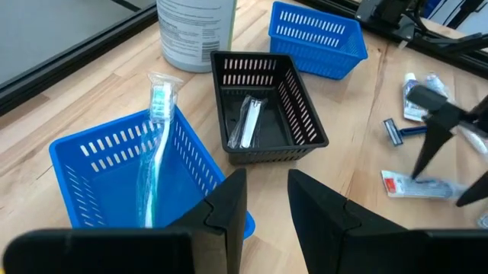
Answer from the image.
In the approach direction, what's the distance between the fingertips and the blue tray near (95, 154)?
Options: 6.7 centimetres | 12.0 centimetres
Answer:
12.0 centimetres
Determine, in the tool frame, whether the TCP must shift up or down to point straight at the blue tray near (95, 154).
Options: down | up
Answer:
down
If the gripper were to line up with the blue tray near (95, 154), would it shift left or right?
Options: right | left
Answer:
left
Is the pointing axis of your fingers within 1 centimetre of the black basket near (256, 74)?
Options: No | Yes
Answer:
No
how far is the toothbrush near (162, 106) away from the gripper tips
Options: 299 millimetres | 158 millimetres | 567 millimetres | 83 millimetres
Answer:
158 millimetres
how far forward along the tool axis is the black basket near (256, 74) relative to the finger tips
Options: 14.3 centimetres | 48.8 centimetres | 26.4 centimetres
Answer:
26.4 centimetres
